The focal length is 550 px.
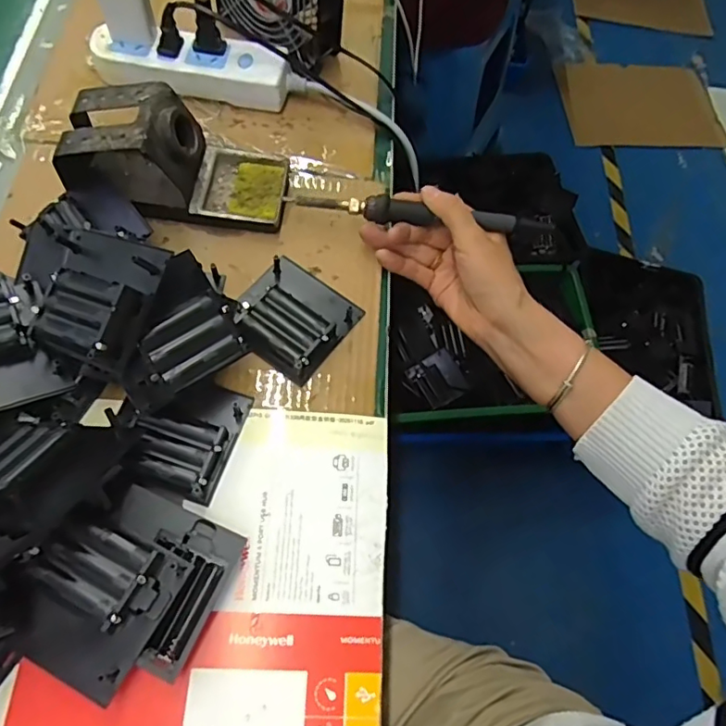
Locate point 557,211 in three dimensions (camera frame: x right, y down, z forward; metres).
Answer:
(0.368, -0.286, 1.034)

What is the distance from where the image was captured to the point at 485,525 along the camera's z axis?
1122 millimetres

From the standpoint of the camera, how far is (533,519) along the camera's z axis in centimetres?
108.5

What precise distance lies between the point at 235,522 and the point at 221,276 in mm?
184

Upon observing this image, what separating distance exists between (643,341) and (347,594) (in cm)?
91.7

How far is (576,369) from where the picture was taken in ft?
1.282

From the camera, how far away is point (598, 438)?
39.1cm

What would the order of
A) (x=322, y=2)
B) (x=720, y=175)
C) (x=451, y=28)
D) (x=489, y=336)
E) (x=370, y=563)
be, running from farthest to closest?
(x=720, y=175)
(x=451, y=28)
(x=322, y=2)
(x=489, y=336)
(x=370, y=563)

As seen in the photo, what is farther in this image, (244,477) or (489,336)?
(489,336)

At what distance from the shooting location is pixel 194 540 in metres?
0.326

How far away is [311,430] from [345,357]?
0.061 meters

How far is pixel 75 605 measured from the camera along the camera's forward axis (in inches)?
11.44

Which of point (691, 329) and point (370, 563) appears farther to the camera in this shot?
point (691, 329)

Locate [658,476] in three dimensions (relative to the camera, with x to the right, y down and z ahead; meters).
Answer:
(0.199, 0.076, 0.369)

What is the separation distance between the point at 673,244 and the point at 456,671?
1351 millimetres

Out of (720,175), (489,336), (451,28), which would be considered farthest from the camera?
(720,175)

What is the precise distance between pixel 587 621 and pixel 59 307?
1.052m

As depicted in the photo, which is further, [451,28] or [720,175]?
[720,175]

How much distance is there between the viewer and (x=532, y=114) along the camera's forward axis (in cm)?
159.0

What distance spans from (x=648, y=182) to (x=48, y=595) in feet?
5.513

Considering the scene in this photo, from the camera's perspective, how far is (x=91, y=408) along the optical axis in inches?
14.28

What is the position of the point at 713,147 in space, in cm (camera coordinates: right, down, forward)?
(104.3, -64.1, 163.2)

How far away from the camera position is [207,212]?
0.426m
